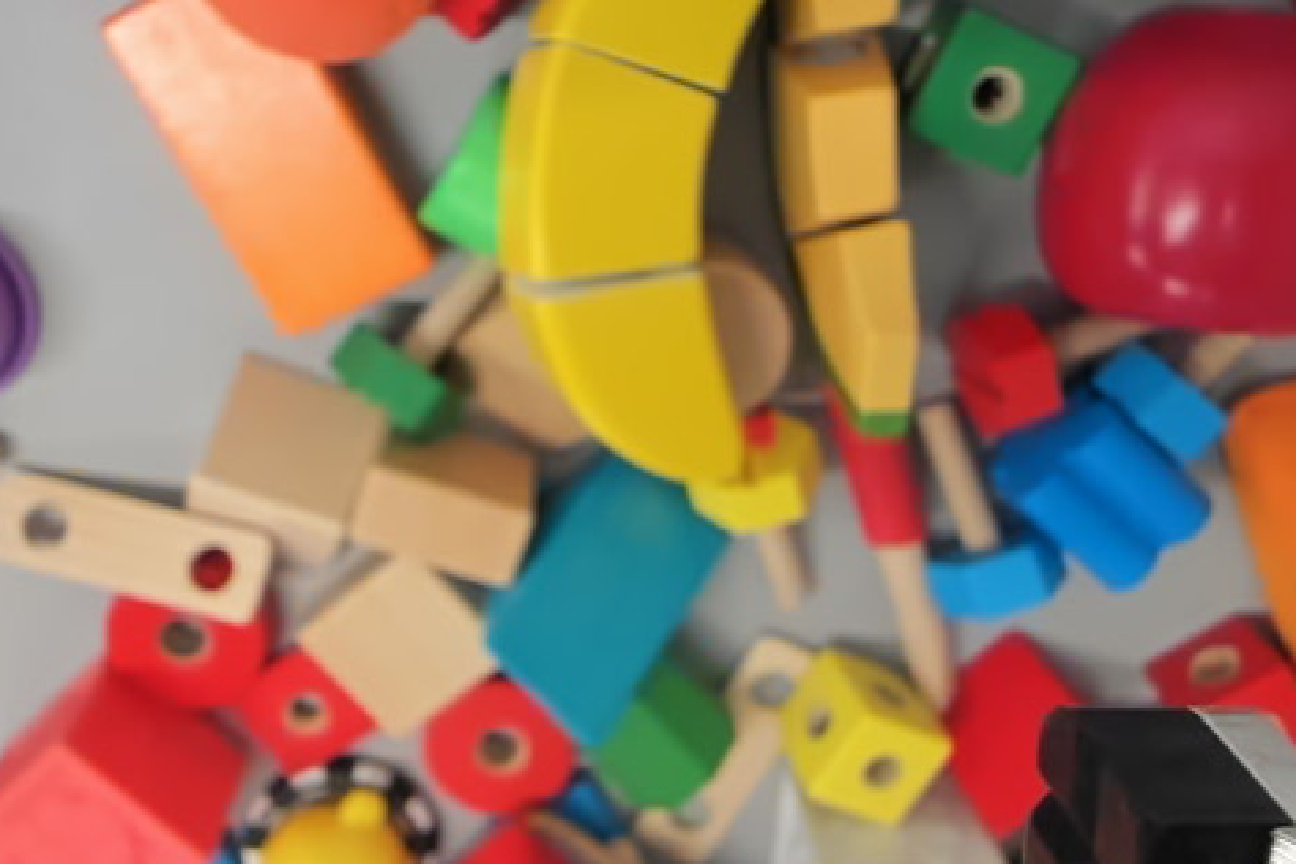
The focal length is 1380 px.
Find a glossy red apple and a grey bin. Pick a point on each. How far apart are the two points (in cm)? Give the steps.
Glossy red apple: at (1218, 168), depth ≈ 30.3 cm
Grey bin: at (64, 345), depth ≈ 38.9 cm
Offset in the image plane ≈ 28.3 cm
Depth offset = 38.9 − 30.3 = 8.6 cm
Straight-line distance = √(offset in the image plane² + depth offset²) = √(28.3² + 8.6²) = 29.6 cm
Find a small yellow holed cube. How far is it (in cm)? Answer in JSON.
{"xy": [865, 731], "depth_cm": 38.5}
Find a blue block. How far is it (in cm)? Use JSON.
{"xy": [605, 597], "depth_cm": 37.1}
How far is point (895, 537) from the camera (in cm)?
38.6
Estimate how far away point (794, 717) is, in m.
0.410
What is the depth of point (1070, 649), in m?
0.417
